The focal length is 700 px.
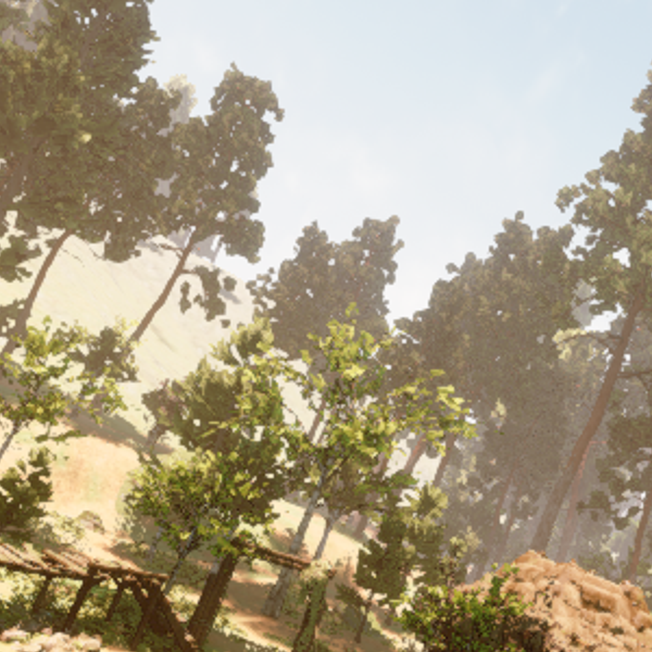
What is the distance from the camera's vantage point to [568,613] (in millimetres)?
19963

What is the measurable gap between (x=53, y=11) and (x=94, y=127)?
7773mm

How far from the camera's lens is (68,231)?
5522cm

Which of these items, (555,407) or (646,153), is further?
(555,407)

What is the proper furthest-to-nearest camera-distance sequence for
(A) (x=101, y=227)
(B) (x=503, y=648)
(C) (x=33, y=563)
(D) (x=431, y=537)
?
(A) (x=101, y=227), (D) (x=431, y=537), (B) (x=503, y=648), (C) (x=33, y=563)

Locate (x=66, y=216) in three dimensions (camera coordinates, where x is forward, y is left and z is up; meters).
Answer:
(49.82, 16.04, 6.67)

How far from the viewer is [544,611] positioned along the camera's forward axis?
1871cm

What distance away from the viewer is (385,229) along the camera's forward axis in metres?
72.9

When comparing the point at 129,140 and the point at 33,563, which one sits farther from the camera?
the point at 129,140

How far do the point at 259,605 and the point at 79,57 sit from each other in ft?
126

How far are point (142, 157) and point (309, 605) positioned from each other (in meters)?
40.1

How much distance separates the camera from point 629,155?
61608mm

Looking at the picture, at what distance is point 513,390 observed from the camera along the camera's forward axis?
67.8 metres

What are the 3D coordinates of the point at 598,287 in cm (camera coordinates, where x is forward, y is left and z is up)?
(5496, -2261, 314)

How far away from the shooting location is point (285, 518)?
52.2m

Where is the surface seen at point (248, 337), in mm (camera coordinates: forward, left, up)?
(42130, 4112, -899)

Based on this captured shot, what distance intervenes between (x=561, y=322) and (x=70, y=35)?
4060cm

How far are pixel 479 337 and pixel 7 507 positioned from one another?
179 ft

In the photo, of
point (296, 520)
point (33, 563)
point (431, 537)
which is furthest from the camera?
point (296, 520)

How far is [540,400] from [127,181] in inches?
1630

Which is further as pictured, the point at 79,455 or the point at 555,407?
the point at 555,407

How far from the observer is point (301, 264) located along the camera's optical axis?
66098mm

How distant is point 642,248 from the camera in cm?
5489
